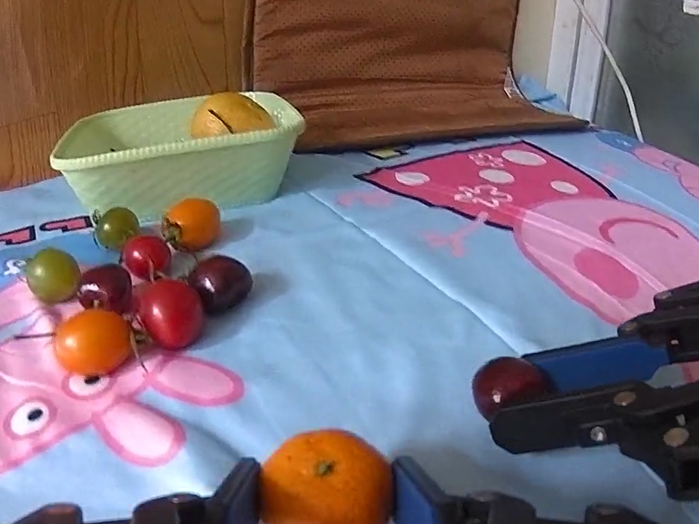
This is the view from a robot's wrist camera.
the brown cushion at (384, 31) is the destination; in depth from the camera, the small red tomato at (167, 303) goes farther
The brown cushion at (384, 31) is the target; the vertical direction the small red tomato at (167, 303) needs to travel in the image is up.
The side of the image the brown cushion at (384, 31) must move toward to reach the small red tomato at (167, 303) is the left.
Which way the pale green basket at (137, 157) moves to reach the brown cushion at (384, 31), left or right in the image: right.
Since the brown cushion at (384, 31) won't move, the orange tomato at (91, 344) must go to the right in the image to meet it.
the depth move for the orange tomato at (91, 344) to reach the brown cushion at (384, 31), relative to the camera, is farther
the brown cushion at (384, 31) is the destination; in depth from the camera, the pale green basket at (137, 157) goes farther
